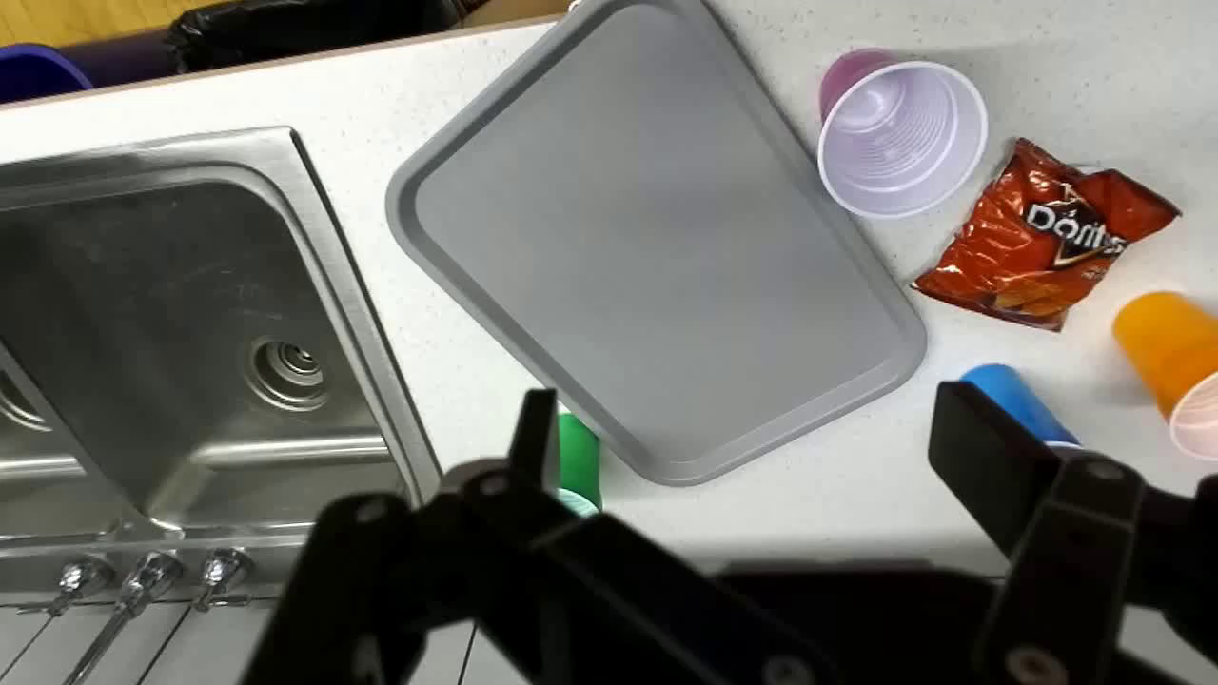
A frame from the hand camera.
What distance is there between the chip bag at (x=1051, y=239) and the tray at (x=657, y=239) in inches? Tell me briefly.
I'd say 11.3 inches.

What gripper opening do I need for the chip bag in inches? Tell me briefly.
My estimate is 4.1 inches.

What's the camera depth reading for the tray in inches? Tell me briefly.
Its depth is about 22.4 inches.

